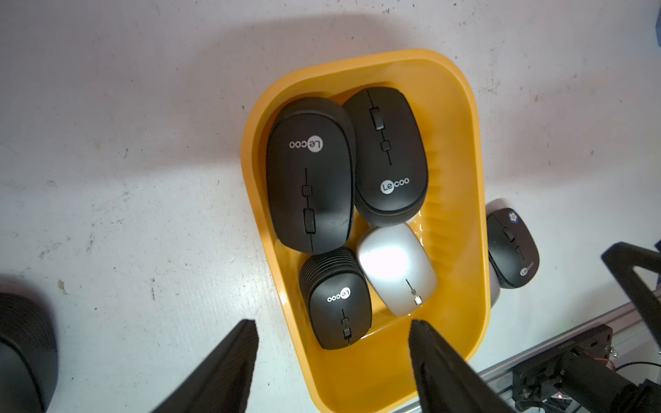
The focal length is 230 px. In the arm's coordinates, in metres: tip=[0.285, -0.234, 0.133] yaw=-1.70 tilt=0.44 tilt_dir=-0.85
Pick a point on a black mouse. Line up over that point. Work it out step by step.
Black mouse: pixel (391, 159)
Spot straight below the gripper: (292, 243)
Error right in the image ≈ 0.062 m
Error up in the image ≈ 0.069 m
Image right, in the arm's axes = (cos(yaw), sin(yaw)) = (cos(-1.70), sin(-1.70)) = (-0.129, -0.992)
Image up, in the arm's axes = (-sin(yaw), cos(yaw)) = (0.992, -0.129)
Move = error right × image right + error up × image up = 0.062 × (-0.129, -0.992) + 0.069 × (0.992, -0.129) = (0.060, -0.070) m
Target = tip + move = (0.285, -0.234) + (0.060, -0.070) = (0.345, -0.304) m
Distance to move = √(0.060² + (-0.070)²) = 0.092 m
Lined up to begin with (within 0.02 m)? 0.092 ≥ 0.02, so no
